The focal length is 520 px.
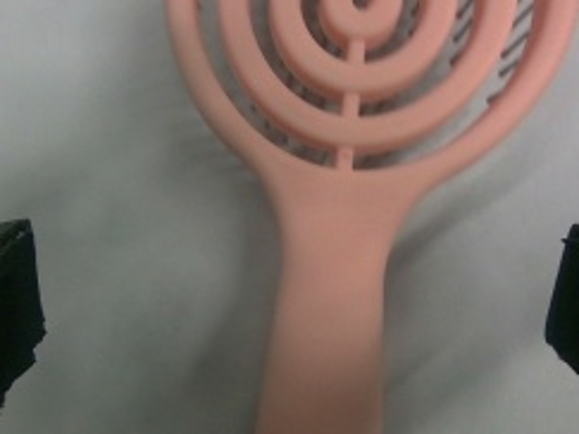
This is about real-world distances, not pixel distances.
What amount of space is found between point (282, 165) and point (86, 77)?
6.2 centimetres

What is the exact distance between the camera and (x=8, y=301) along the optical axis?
0.248ft

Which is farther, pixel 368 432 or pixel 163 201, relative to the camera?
pixel 163 201

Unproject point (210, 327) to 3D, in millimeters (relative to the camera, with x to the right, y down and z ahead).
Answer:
(-19, 26, 121)

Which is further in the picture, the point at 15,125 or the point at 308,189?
the point at 15,125

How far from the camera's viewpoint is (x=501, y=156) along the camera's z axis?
12.7 cm

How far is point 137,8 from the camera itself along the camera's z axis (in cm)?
12.9

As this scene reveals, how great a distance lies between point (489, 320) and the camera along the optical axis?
123 mm

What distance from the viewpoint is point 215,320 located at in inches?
4.78

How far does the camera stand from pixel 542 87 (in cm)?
9.6

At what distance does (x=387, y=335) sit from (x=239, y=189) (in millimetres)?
49

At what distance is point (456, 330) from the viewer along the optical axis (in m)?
0.123

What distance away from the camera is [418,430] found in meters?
0.120

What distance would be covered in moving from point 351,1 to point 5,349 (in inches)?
3.34

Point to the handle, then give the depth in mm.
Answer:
(325,330), 97 mm

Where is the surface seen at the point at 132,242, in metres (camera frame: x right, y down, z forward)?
(-0.038, 0.006, 0.123)

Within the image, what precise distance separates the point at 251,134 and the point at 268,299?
0.042 meters
